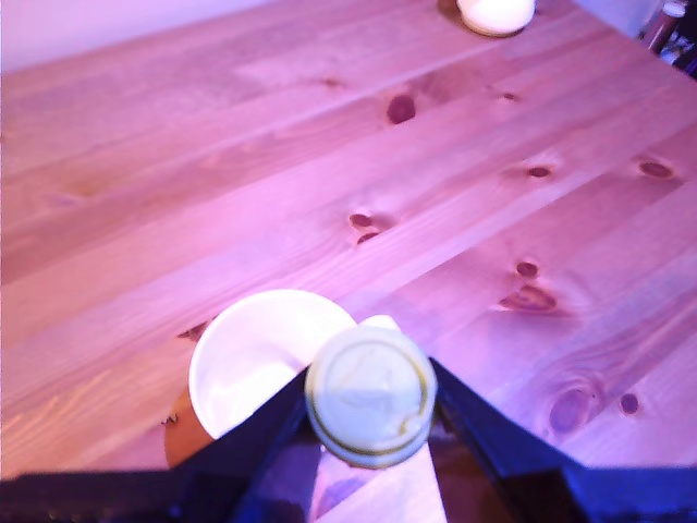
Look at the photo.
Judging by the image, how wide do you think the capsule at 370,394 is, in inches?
1.2
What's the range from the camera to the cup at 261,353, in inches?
11.3
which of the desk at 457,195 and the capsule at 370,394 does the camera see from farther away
desk
